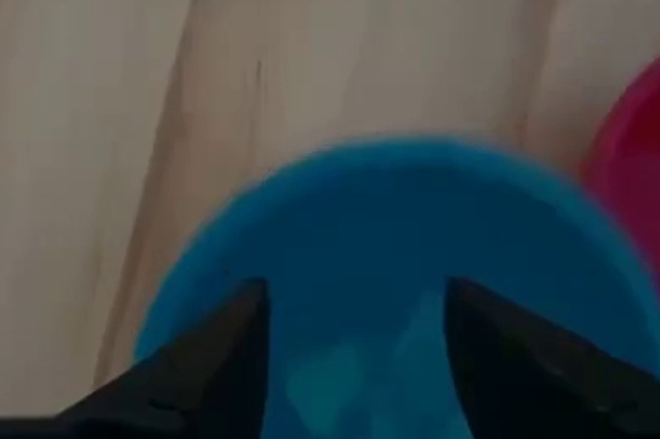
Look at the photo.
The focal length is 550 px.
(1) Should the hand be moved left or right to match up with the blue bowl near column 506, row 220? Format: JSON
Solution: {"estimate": "right"}
